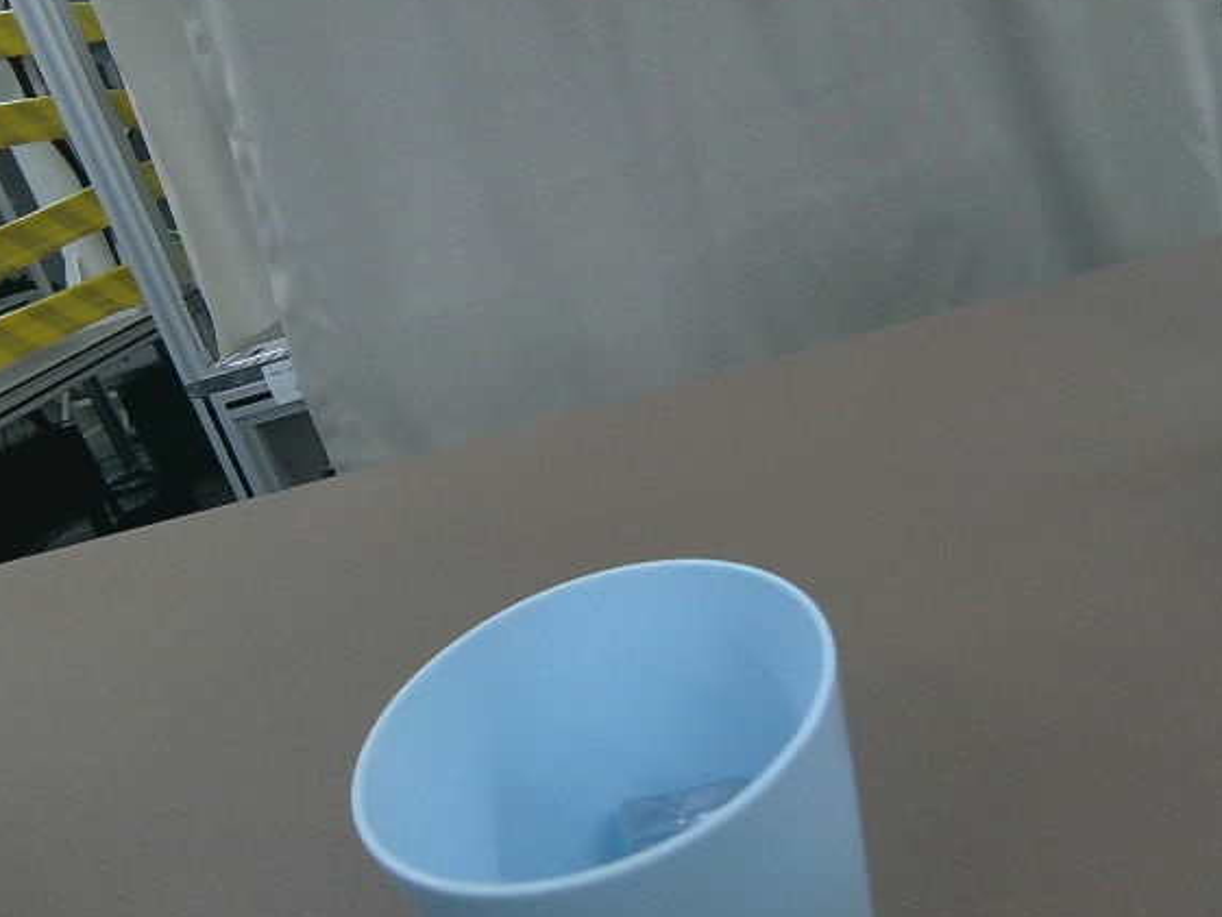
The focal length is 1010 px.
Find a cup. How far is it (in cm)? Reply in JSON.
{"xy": [628, 754], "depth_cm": 19.8}
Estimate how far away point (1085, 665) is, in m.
0.25
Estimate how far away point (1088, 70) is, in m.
0.99
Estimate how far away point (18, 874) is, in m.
0.31
